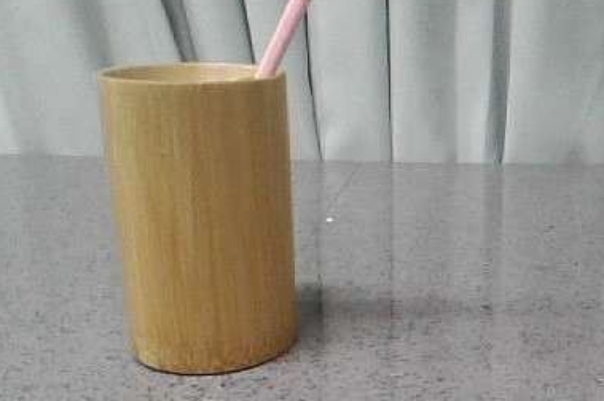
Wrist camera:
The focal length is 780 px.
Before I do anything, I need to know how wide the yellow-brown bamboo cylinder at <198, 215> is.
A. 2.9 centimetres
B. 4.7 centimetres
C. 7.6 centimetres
C.

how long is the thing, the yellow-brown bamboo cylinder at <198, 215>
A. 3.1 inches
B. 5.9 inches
B.

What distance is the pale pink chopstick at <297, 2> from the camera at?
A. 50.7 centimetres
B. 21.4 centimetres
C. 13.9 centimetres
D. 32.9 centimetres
D.

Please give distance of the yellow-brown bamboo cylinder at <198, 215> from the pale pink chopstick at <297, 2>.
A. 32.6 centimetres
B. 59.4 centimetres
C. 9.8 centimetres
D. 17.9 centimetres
C.

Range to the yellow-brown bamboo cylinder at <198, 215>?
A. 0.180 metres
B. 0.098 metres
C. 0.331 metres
C.

